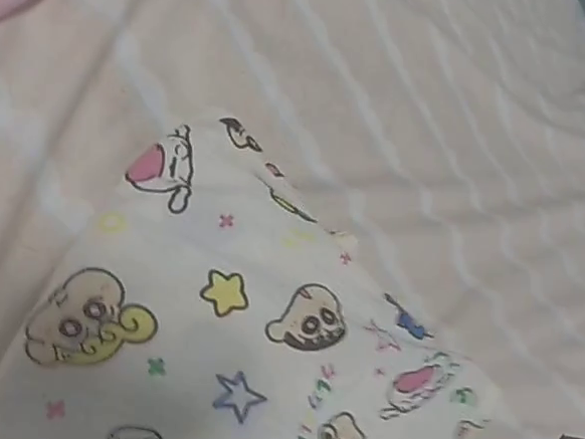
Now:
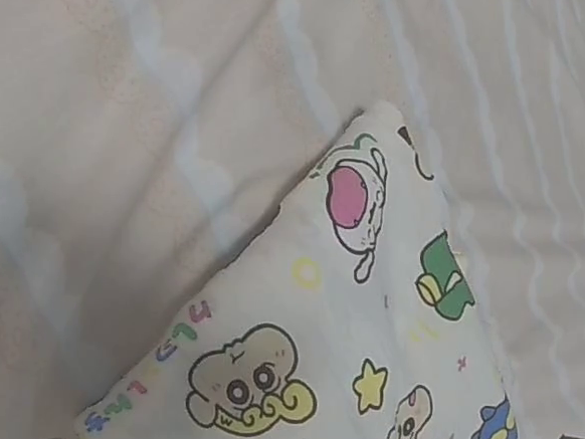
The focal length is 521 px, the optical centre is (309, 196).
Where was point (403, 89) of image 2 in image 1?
[262, 99]
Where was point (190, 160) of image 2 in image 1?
[52, 199]
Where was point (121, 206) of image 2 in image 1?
out of view
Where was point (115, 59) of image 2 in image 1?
out of view
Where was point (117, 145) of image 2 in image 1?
out of view
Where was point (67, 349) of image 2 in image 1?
out of view
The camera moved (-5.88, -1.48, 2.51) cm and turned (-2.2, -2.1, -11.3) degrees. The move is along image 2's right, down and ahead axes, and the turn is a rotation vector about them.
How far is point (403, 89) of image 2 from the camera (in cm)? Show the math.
In image 1: (262, 99)
Lens distortion: small
Corrected for the turn = (262, 99) rotated by (2.2, 2.1, 11.3) degrees = (303, 73)
Disparity in x = 303 - 403 = -100 px
Pixels from centre = 303 - 309 = -6 px
Depth = (focal length * move right - pixels from centre * move ahead) / disparity = (521 * (-5.88) - (-6) * 2.51) / (-100) = (-3063.48 - (-15.06)) / (-100) = -3048.42 / (-100) = 30.5 cm
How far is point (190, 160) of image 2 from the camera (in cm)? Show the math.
In image 1: (52, 199)
Lens distortion: too large to triangulate
Depth ~ 20.0 cm
